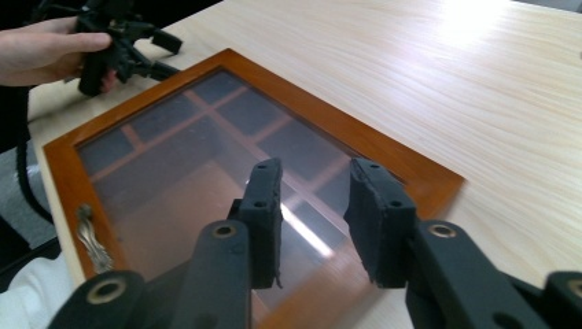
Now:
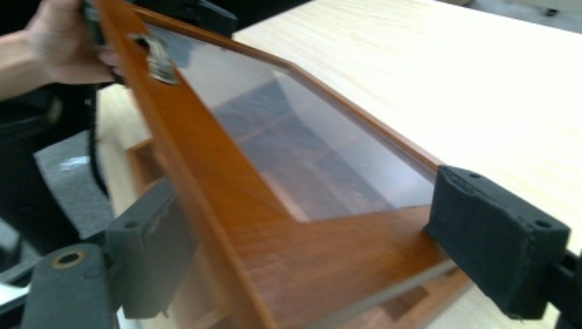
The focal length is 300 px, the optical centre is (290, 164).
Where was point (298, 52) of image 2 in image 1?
[249, 35]
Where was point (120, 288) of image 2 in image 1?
on the gripper
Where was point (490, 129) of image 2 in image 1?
[439, 102]
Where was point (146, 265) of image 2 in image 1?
on the gripper
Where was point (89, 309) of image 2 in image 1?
on the gripper
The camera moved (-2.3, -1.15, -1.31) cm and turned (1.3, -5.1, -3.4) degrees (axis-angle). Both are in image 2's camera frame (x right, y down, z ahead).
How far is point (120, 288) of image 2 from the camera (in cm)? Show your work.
Match in image 1: it moves with the camera, so can't triangulate
Estimated depth ≈ 6.8 cm
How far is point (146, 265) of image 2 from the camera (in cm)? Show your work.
Match in image 1: it moves with the camera, so can't triangulate
Estimated depth ≈ 6.7 cm
